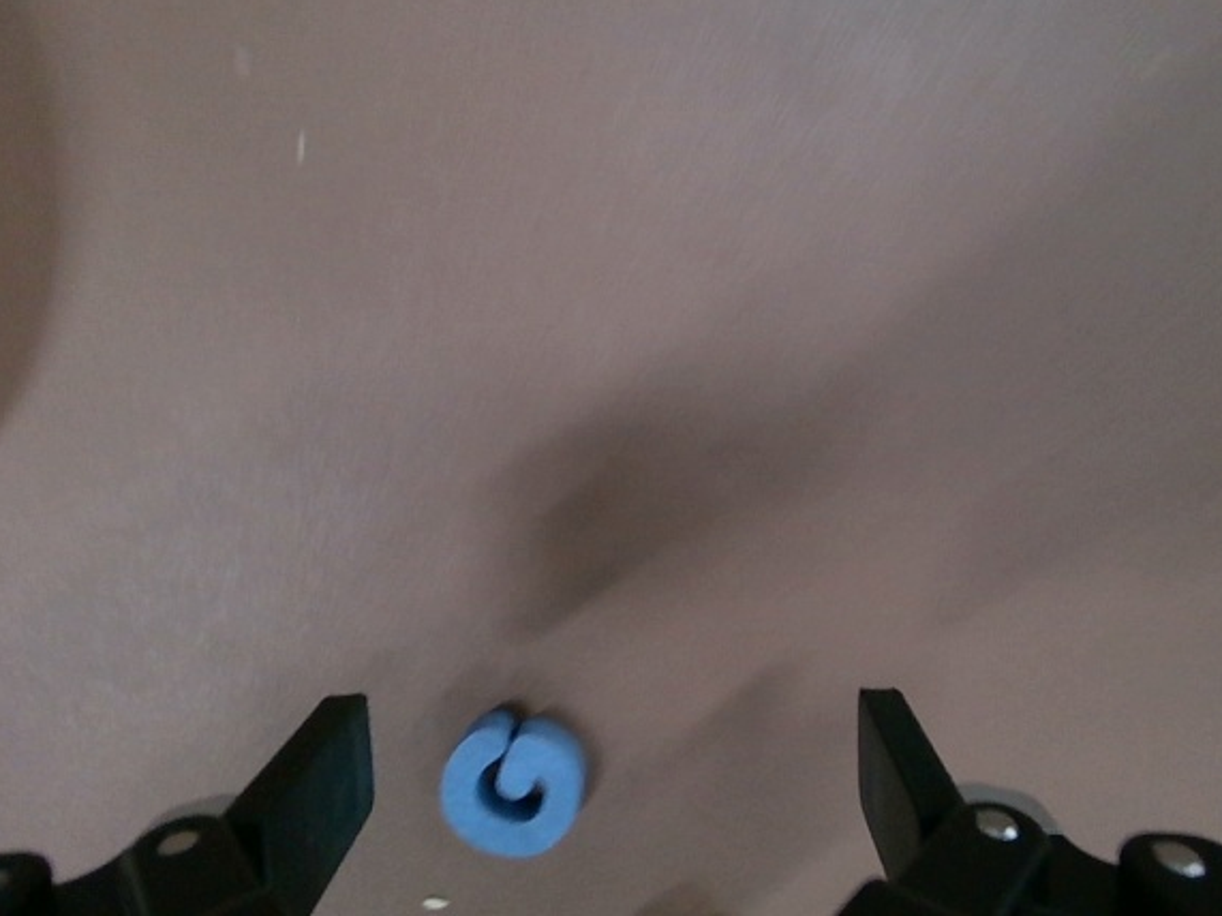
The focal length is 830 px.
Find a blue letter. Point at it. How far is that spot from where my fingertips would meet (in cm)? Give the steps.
Where the fingertips would meet: at (613, 707), depth ≈ 16.4 cm
Blue letter: at (516, 780), depth ≈ 18.3 cm
Forward = object depth − fingertip depth = 18.3 − 16.4 = 1.9 cm
Right of the fingertips ≈ -2.3 cm
Down from the fingertips ≈ 2.3 cm
Total distance = √(forward² + right² + down²) = √(1.9² + (-2.3)² + 2.3²) = 3.8 cm
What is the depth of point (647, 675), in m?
0.187
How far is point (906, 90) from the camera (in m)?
0.167
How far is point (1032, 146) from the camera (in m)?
0.169
